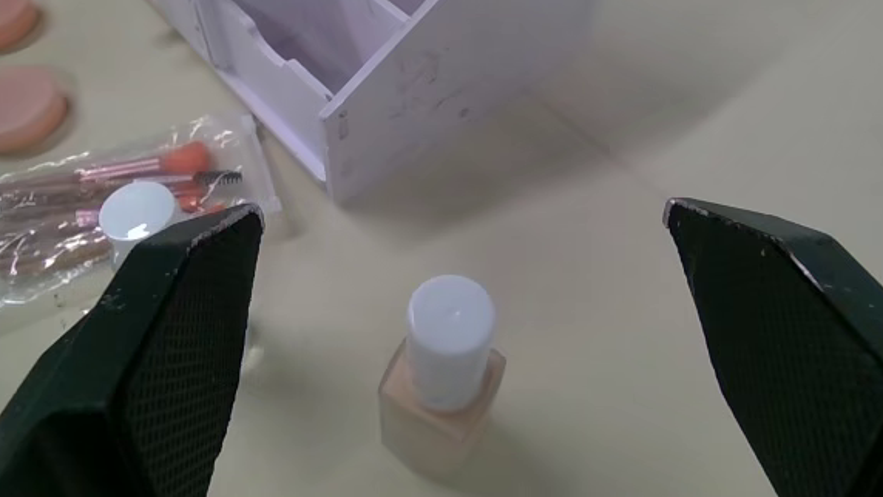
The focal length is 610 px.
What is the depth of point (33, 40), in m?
0.378
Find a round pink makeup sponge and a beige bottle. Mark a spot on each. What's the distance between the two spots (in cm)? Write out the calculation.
Round pink makeup sponge: pixel (13, 108), depth ≈ 32.8 cm
Beige bottle: pixel (440, 380), depth ≈ 16.2 cm
Offset across the image ≈ 24.2 cm
Depth offset = 32.8 - 16.2 = 16.6 cm
Total distance = √(offset across the image² + depth offset²) = √(24.2² + 16.6²) = 29.3 cm
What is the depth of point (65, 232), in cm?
29.1
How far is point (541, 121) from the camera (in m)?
0.344
